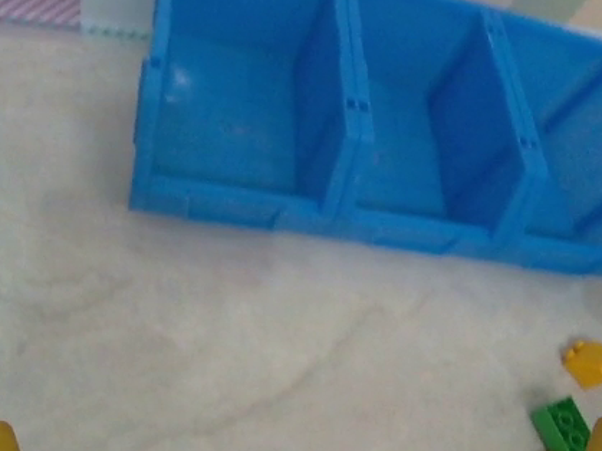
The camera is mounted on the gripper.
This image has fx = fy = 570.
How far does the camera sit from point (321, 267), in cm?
I'd estimate 47.3 centimetres.
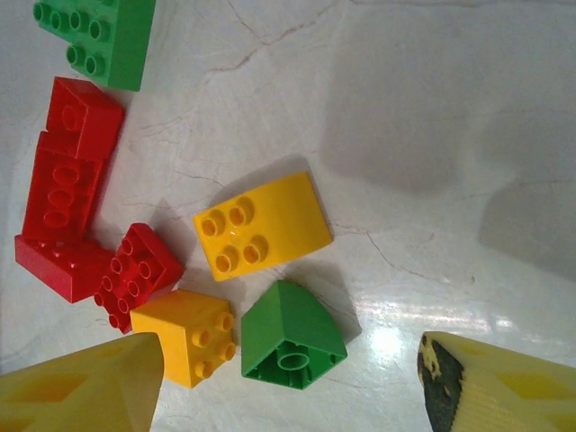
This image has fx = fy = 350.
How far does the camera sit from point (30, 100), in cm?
I'd estimate 24.3 centimetres.
